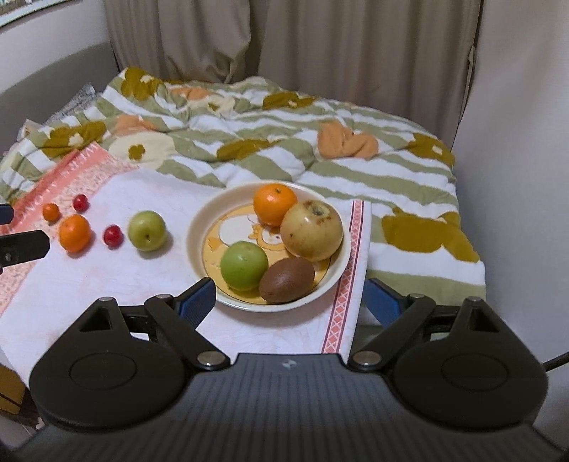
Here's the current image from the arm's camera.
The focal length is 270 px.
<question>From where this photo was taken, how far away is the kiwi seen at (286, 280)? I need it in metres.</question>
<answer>approximately 0.249 m</answer>
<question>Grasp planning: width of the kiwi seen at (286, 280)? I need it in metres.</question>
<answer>approximately 0.058 m</answer>
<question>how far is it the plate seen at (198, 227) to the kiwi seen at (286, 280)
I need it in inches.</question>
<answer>approximately 5.8 in</answer>
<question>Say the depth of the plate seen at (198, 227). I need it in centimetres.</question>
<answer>approximately 33.1 cm</answer>
